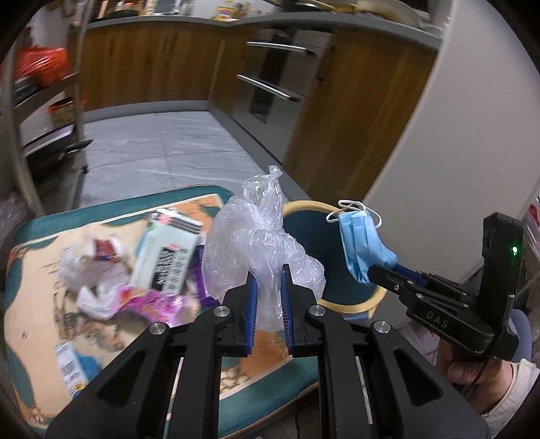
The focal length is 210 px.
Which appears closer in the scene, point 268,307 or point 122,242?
point 268,307

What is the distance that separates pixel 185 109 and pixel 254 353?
169.1 centimetres

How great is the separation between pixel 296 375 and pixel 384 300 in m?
0.355

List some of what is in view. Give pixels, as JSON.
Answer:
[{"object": "crumpled clear plastic bag", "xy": [256, 232]}, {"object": "mat", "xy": [26, 270]}]

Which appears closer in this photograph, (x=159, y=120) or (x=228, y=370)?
(x=228, y=370)

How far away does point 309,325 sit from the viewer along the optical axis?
7.3cm

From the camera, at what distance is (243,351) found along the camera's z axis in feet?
0.208

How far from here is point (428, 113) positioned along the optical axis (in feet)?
0.892

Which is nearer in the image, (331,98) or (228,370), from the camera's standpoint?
(228,370)

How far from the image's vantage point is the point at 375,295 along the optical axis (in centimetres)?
30.3

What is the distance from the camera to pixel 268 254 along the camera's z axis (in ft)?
0.401

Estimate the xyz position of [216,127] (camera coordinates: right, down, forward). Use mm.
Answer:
(-350, -649, 1291)

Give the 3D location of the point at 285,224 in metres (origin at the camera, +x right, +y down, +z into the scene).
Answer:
(0.036, 0.005, 0.416)

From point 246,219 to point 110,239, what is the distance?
225mm

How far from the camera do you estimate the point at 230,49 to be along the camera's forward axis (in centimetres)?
103.5

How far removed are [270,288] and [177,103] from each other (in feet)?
5.500

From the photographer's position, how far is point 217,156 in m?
1.003

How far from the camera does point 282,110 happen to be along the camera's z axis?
2.570 feet
